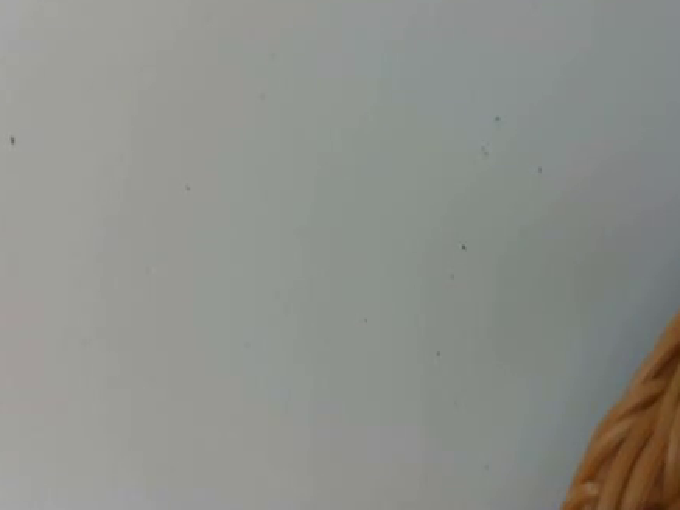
[INFO] more distant: pixel (7,187) or pixel (400,72): pixel (400,72)
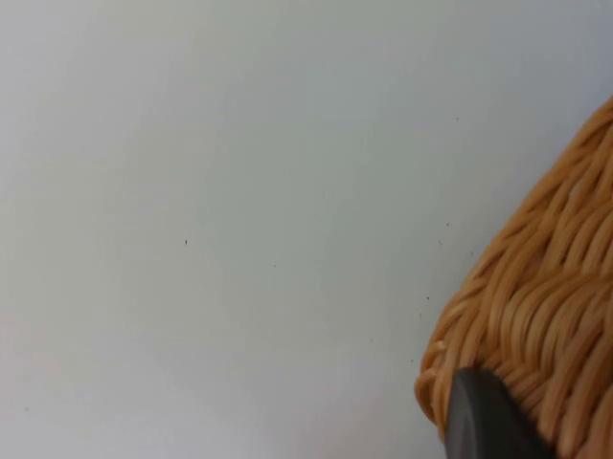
[INFO] more distant: pixel (533,137) or pixel (361,293): pixel (533,137)
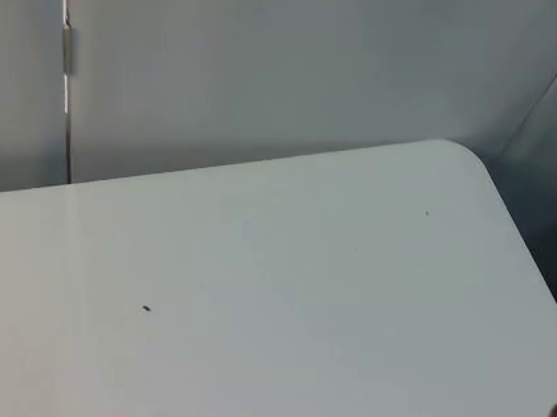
[INFO] more distant: pixel (330,324) or pixel (358,127): pixel (358,127)
